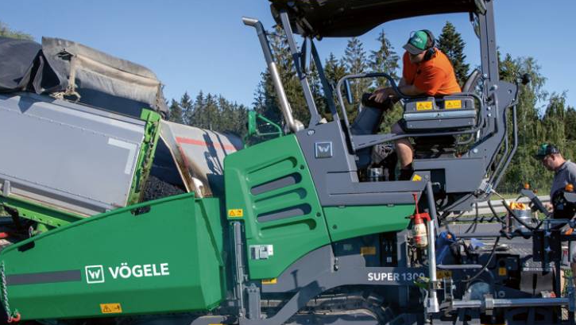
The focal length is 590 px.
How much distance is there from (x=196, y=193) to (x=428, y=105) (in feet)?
6.65

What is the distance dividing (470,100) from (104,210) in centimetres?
311

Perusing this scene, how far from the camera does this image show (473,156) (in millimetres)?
4565

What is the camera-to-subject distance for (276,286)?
4.69m

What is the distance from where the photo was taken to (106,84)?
5544mm

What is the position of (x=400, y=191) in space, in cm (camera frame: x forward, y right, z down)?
(447, 87, 22)

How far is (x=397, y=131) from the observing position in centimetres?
464

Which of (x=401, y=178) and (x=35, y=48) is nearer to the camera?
(x=401, y=178)

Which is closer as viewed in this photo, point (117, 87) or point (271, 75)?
point (271, 75)

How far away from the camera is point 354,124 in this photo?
16.2ft

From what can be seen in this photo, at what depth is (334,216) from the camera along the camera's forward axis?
4.53 m

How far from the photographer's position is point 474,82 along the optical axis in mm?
4661

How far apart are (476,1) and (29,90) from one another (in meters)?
3.79

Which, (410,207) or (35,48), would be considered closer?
(410,207)

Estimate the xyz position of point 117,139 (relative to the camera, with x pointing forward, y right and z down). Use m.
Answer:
(4.97, -1.41, -0.19)

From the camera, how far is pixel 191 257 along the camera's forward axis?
181 inches

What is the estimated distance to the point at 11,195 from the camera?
16.7 feet

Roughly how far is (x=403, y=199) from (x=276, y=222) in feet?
3.34

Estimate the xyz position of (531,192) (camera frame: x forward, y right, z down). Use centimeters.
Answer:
(472, 201, 25)

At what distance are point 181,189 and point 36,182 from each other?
3.89ft

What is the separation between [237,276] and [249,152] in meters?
1.00
